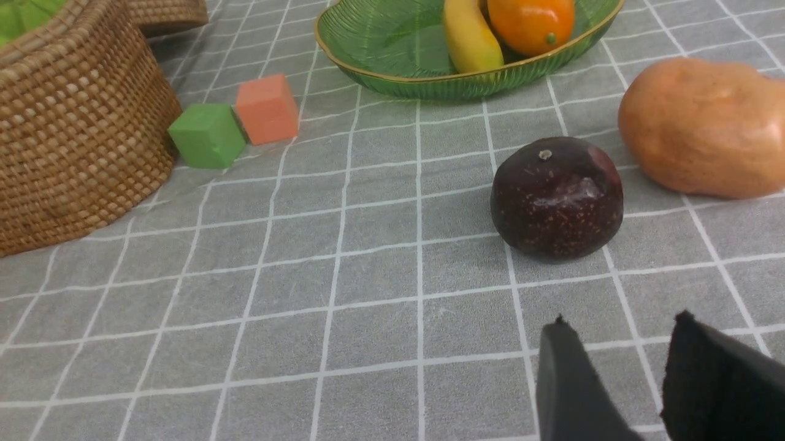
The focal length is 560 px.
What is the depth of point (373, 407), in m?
0.247
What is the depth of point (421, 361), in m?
0.258
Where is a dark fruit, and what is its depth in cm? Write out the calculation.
Pixel: (557, 199)
Edge pixels: (491, 206), (622, 191)
Apparent size = √((622 − 491)² + (206 − 191)²) = 132 px
Physical size ≈ 6.2 cm
Depth = focal length × physical size ÷ apparent size = 560 × 6.2 ÷ 132 = 26.3 cm
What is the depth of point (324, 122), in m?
0.432
